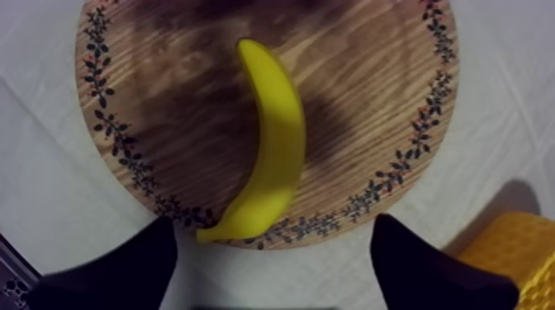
The distance between the lens and the board located at (165, 99) is 21.7 cm.
The scene depth at the basket located at (504, 248) is 24.4 cm.
The z-distance from the camera to the banana located at (277, 148) is 20.3 cm.
The distance of the surface at (86, 185) from the board located at (165, 99) is about 9.9 cm.
